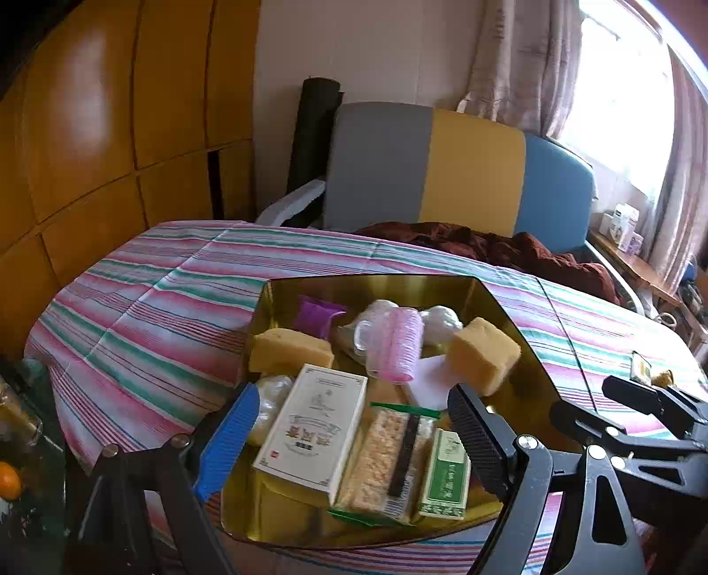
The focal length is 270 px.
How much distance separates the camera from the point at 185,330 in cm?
30.3

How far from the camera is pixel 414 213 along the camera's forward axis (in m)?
0.946

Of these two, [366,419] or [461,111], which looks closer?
[366,419]

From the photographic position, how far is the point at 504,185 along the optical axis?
0.815 meters

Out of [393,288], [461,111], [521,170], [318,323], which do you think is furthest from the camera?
[461,111]

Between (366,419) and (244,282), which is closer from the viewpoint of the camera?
(366,419)

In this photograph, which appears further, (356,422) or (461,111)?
(461,111)

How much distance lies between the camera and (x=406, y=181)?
902 mm

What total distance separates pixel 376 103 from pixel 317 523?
1181 mm

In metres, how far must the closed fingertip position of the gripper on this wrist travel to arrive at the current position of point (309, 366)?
0.086

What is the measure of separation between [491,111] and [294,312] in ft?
3.871

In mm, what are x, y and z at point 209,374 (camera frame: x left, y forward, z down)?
(153, 256, 69)

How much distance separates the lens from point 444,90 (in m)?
0.857

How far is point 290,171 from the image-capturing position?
3.500ft

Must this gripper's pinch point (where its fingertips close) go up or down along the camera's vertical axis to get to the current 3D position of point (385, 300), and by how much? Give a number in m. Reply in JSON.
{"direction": "up", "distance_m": 0.045}

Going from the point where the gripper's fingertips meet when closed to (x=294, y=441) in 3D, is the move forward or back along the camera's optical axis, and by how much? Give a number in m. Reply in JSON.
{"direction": "forward", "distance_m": 0.027}

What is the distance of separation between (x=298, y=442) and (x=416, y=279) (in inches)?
9.50

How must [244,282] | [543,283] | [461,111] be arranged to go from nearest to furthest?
[244,282]
[543,283]
[461,111]

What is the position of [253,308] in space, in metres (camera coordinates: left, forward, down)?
(0.131, 0.344, -0.001)

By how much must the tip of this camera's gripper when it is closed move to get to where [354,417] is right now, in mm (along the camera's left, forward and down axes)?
(-2, 43, 38)

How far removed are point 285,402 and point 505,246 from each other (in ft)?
2.732

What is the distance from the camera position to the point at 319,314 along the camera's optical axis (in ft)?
0.951

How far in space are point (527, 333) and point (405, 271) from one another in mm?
216

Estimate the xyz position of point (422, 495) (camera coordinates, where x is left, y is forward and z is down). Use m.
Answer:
(-0.046, 0.145, 0.122)

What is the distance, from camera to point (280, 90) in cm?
98.1

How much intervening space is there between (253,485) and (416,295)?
0.925 feet

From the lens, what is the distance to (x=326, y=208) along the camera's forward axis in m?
1.019
